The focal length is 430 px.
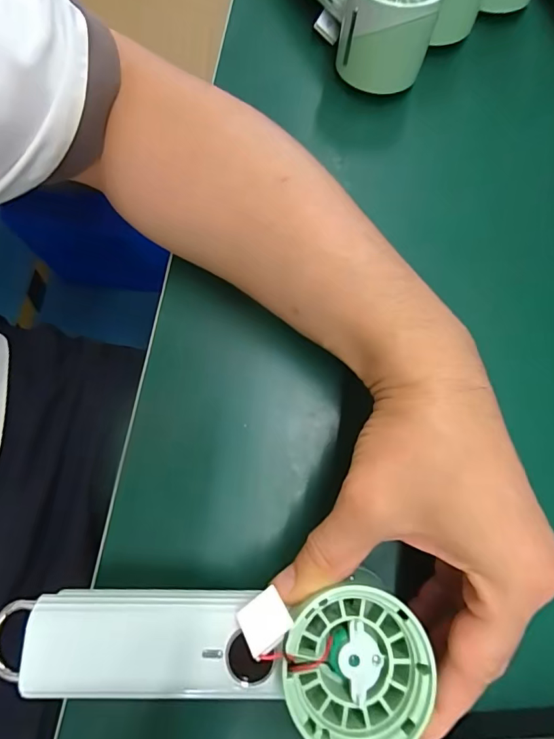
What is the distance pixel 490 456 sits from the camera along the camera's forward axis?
17.9cm

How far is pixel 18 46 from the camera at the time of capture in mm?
182

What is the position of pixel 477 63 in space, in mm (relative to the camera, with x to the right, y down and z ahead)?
(157, -241, 322)

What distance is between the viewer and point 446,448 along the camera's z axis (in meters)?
0.18

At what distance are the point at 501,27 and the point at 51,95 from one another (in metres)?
0.35

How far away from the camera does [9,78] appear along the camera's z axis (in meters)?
0.18

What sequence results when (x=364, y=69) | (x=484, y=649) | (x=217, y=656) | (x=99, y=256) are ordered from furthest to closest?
1. (x=99, y=256)
2. (x=364, y=69)
3. (x=217, y=656)
4. (x=484, y=649)

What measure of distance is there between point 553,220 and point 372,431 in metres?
0.26

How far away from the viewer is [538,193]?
0.33 metres

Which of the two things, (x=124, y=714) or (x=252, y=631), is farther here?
(x=124, y=714)

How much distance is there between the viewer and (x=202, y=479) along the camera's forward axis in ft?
0.86

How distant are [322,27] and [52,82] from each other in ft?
0.72

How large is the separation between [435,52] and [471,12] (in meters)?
0.04

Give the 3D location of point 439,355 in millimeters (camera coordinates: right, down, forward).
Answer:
(70, -7, 190)

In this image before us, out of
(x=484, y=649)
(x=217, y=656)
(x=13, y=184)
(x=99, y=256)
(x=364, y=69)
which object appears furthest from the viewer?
(x=99, y=256)

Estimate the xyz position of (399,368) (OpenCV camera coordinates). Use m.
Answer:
(0.054, -0.001, 0.194)

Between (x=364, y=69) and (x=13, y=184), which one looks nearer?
(x=13, y=184)

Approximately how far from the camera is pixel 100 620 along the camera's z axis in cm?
20.5

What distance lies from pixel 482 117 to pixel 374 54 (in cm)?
10.9

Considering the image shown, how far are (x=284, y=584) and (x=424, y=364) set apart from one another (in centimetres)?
11.7

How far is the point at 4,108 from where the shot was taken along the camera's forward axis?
7.37 inches

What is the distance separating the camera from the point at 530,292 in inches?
13.09

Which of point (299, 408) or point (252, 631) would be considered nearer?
point (252, 631)
